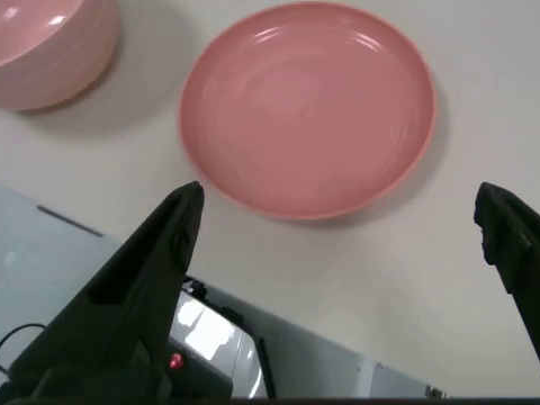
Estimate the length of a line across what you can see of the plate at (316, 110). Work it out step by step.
Actual size ≈ 16.7 cm
Edge pixels: (179, 110), (434, 110)
Apparent size = 434 - 179 = 255 px
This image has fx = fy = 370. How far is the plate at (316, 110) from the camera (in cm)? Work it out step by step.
Distance = focal length × actual size / apparent size = 370 × 16.7 / 255 = 24.2 cm
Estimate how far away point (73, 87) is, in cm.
24.5
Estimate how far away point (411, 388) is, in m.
0.19
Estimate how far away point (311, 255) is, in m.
0.22
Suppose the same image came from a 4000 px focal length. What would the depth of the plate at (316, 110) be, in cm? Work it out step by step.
Distance = focal length × actual size / apparent size = 4000 × 16.7 / 255 = 262.0 cm
